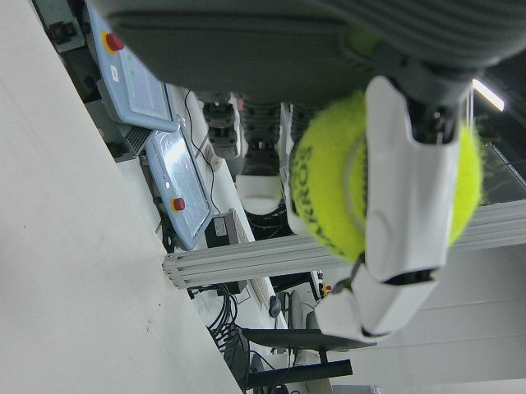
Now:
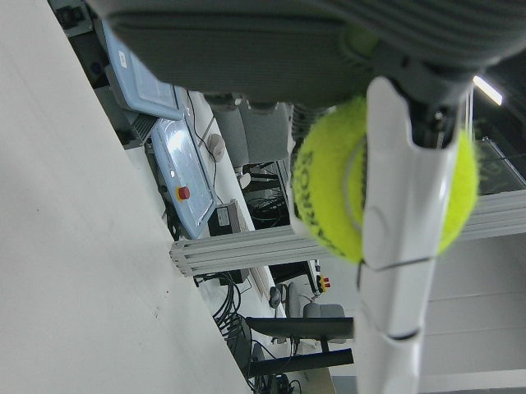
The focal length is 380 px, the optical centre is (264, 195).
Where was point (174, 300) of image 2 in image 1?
[167, 312]
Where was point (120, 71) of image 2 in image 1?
[112, 85]
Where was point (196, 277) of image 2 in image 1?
[190, 289]
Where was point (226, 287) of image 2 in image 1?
[222, 298]
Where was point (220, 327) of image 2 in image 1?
[216, 339]
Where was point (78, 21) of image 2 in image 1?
[70, 37]
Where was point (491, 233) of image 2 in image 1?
[484, 245]
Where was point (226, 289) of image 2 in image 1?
[222, 300]
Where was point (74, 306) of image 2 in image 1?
[61, 322]
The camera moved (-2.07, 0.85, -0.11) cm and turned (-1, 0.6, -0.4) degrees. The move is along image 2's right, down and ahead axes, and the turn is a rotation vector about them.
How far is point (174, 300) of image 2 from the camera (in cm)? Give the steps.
In image 1: (167, 312)
Lens distortion: small
Corrected for the turn = (167, 312) rotated by (1, -0.6, 0.4) degrees = (162, 304)
Disparity in x = 162 - 174 = -12 px
Pixels from centre = 162 - 264 = -102 px
Depth = (focal length * move right - pixels from centre * move ahead) / disparity = (380 * (-2.07) - (-102) * (-0.11)) / (-12) = (-786.6 - 11.22) / (-12) = -797.82 / (-12) = 66.5 cm
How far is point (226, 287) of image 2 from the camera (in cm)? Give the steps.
In image 1: (222, 298)
Lens distortion: small
Corrected for the turn = (222, 298) rotated by (1, -0.6, 0.4) degrees = (217, 291)
Disparity in x = 217 - 226 = -9 px, too small to triangulate
Estimated depth ≈ 115.0 cm
